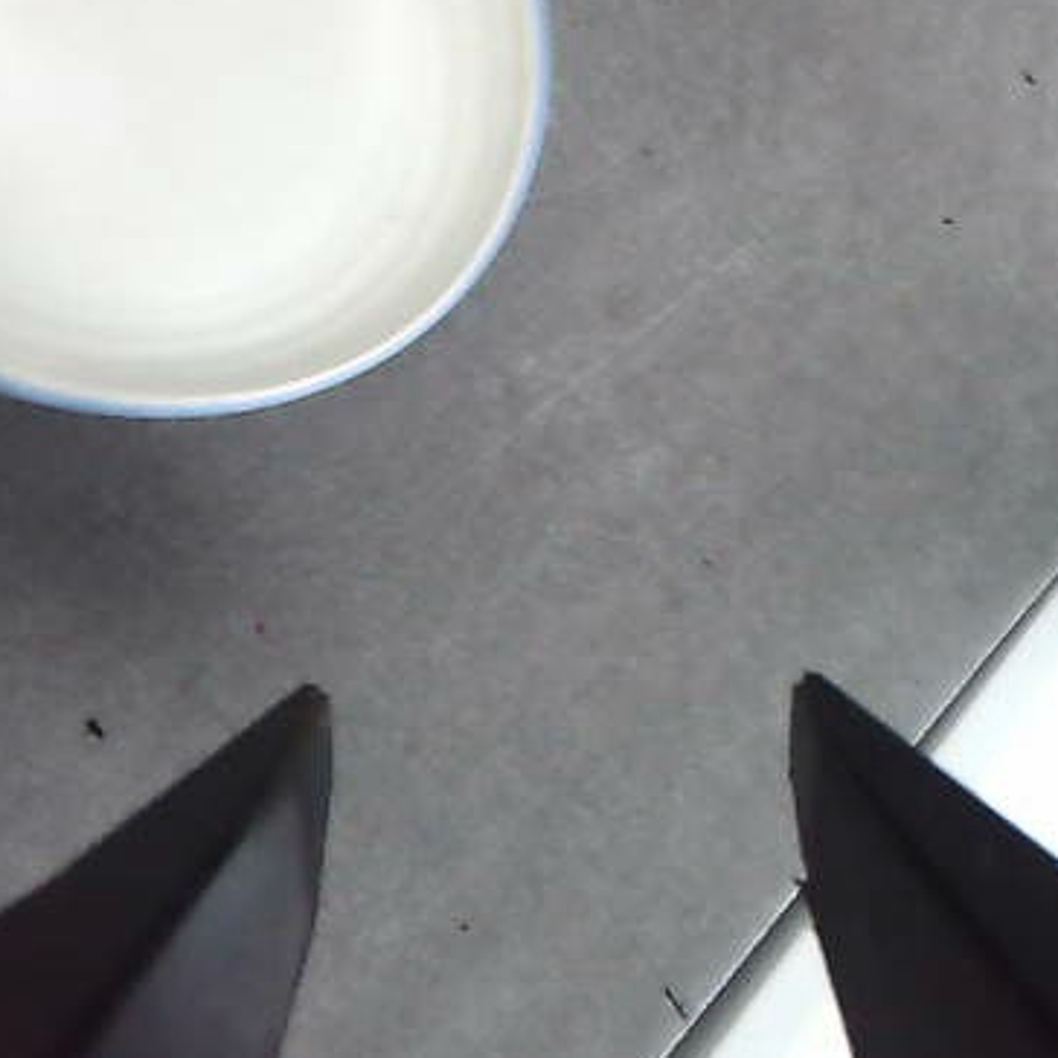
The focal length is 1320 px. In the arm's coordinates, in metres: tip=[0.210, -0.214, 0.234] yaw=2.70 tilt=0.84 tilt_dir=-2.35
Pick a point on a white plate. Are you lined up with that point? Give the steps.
White plate: at (108, 50)
Spot straight below the gripper: (259, 886)
Error right in the picture ≈ -0.057 m
Error up in the picture ≈ 0.165 m
Picture right, in the arm's axes = (cos(yaw), sin(yaw)) = (cos(2.70), sin(2.70)) = (-0.904, 0.427)
Picture up, in the arm's axes = (-sin(yaw), cos(yaw)) = (-0.427, -0.904)
Move = error right × picture right + error up × picture up = -0.057 × (-0.904, 0.427) + 0.165 × (-0.427, -0.904) = (-0.019, -0.173) m
New position = tip + move = (0.210, -0.214) + (-0.019, -0.173) = (0.191, -0.387) m
Length of the move = √((-0.019)² + (-0.173)²) = 0.174 m
Lined up (within 0.02 m)? 0.174 ≥ 0.02, so no
